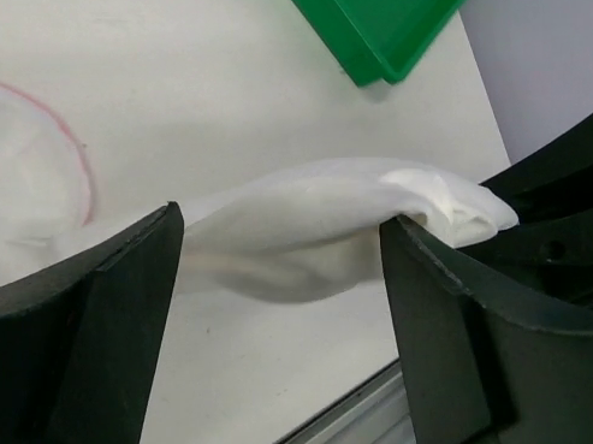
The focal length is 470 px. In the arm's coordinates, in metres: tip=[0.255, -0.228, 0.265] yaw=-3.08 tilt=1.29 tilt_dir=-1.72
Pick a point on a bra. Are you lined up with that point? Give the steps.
Bra: pixel (313, 218)
Spot straight below the gripper: (280, 216)
Gap right in the image ≈ 0.006 m
Gap up in the image ≈ -0.001 m
Image right, in the arm's axes = (cos(yaw), sin(yaw)) = (cos(-3.08), sin(-3.08)) = (-0.998, -0.062)
Image up, in the arm's axes = (-sin(yaw), cos(yaw)) = (0.062, -0.998)
Move = gap right × image right + gap up × image up = 0.006 × (-0.998, -0.062) + (-0.001) × (0.062, -0.998) = (-0.006, 0.001) m
Target = tip + move = (0.255, -0.228) + (-0.006, 0.001) = (0.249, -0.227) m
Length of the move = √((-0.006)² + 0.001²) = 0.006 m
Lined up (within 0.02 m)? 0.006 < 0.02, so yes
